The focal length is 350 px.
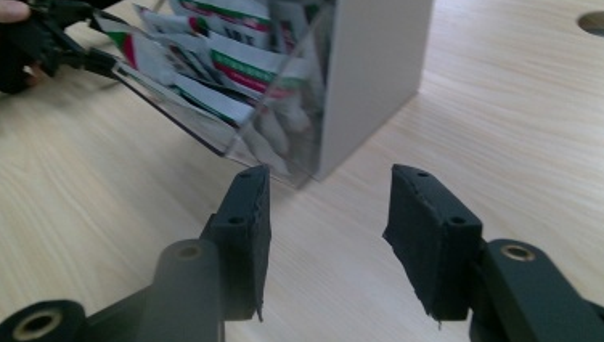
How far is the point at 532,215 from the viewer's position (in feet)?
0.699

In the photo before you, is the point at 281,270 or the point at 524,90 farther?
the point at 524,90

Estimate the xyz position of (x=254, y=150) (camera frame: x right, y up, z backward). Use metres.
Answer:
(-0.027, 0.012, -0.201)

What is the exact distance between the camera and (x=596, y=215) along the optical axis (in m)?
0.208

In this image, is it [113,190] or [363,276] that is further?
[113,190]

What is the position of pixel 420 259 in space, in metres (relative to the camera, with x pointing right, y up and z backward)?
(0.028, -0.021, -0.084)

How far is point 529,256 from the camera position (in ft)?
0.223

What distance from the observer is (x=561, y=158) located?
236 millimetres

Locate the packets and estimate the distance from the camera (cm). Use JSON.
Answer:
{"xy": [225, 65], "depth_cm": 19.4}

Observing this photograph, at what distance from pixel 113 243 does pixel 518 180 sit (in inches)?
10.91

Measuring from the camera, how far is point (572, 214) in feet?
0.690

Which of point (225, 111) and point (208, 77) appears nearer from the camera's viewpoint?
point (225, 111)

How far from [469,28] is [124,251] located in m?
0.367

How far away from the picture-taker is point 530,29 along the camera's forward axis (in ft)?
1.094

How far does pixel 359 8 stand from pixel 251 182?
0.134 m

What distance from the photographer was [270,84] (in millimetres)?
174

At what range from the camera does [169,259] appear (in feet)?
0.220

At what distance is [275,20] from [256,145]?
68mm
